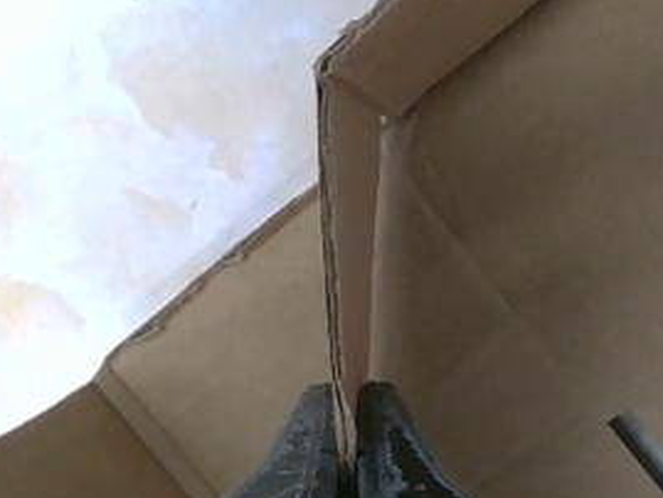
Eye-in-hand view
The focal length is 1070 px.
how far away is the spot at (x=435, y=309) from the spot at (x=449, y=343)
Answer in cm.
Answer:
About 0.6 centimetres
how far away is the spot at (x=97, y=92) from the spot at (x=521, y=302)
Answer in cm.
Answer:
About 8.7 centimetres
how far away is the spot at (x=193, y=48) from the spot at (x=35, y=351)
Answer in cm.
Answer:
About 6.5 centimetres
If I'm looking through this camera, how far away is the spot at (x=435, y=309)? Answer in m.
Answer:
About 0.179 metres
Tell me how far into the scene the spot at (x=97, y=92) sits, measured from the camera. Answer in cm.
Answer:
About 20.0 centimetres
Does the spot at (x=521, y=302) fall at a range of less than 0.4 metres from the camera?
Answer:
Yes
